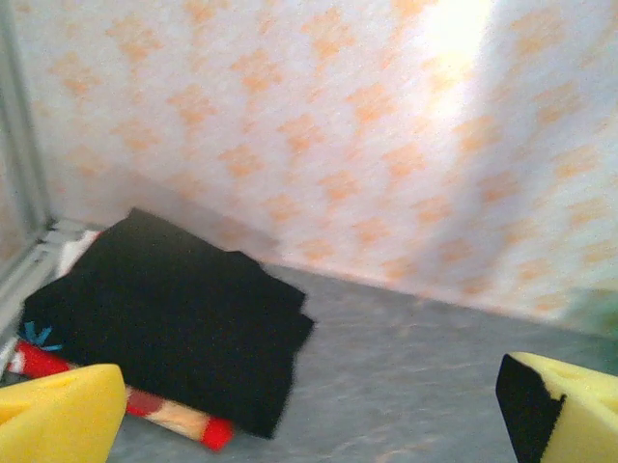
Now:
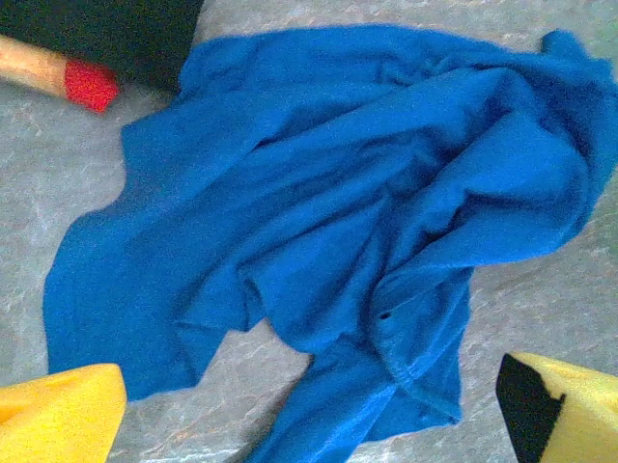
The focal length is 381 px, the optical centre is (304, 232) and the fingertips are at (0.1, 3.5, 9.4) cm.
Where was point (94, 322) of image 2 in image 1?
out of view
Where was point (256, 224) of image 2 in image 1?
out of view
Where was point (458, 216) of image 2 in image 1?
out of view
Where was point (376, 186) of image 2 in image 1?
out of view
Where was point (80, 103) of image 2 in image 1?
[206, 445]
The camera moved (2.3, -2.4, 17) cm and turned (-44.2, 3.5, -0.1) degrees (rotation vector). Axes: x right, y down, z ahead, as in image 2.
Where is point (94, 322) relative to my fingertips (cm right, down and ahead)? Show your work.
Same point in image 1: out of view, so can't triangulate
Estimated depth ≈ 25.3 cm
Right of the camera ≈ -14.1 cm
Down from the camera ≈ 6.1 cm
Offset = (right, down, depth) - fingertips = (-14.1, 6.1, 25.3) - (0.1, 3.5, 9.4) = (-14.2, 2.6, 15.9) cm
Between the fingers? no
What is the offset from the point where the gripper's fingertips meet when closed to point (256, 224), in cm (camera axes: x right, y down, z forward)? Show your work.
Same point in image 1: out of view, so can't triangulate
Estimated depth ≈ 28.9 cm
Right of the camera = (x - centre x) * depth / focal length = (256 - 304) * 28.9 / 381 = -3.6 cm
Down from the camera = (y - centre y) * depth / focal length = (224 - 232) * 28.9 / 381 = -0.6 cm
Offset = (right, down, depth) - fingertips = (-3.6, -0.6, 28.9) - (0.1, 3.5, 9.4) = (-3.7, -4.1, 19.5) cm
Between the fingers? no
